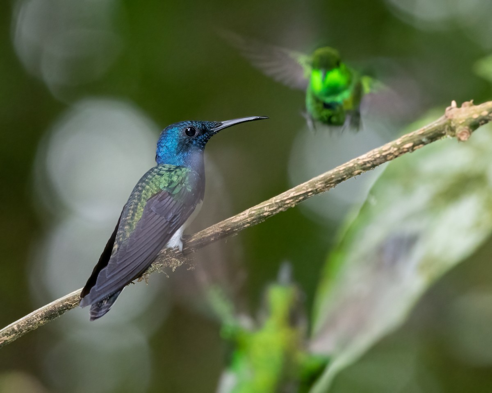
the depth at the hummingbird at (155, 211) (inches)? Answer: About 10.7 in.
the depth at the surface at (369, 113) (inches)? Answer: About 13.7 in.
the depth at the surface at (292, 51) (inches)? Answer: About 15.1 in.
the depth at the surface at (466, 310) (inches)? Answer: About 15.3 in.
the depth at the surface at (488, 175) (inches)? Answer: About 11.2 in.
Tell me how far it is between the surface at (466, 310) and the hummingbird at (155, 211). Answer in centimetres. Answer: Roughly 20.0 cm.
